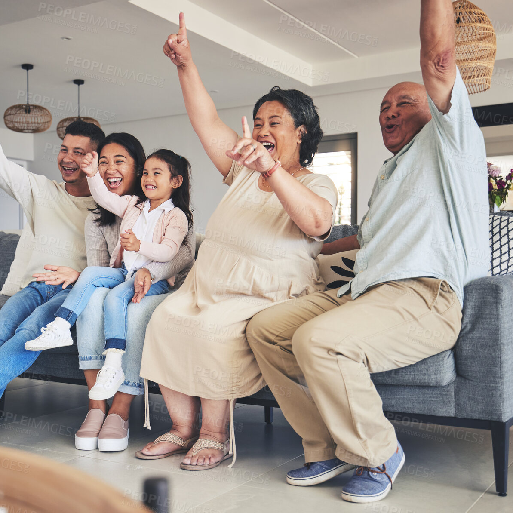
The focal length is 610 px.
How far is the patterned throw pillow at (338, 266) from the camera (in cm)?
220.1
